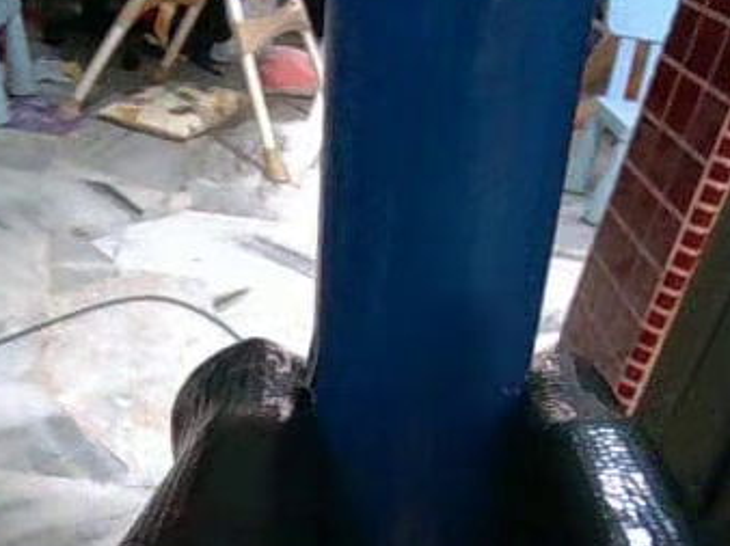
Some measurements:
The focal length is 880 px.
**Does the camera see the point at (85,456) from a shorter distance than the point at (471,471)? (Y/N)**
N

**Find the distance between the blue broom pole at (435,260) and the camera. Roughly is fine.**
7 cm

**So how far is the blue broom pole at (435,260) from the point at (85,456)? Roughly is fine.**
128 cm

**Please tell me whether the point at (484,281) or the point at (677,113) is farther from the camera.**
The point at (677,113)

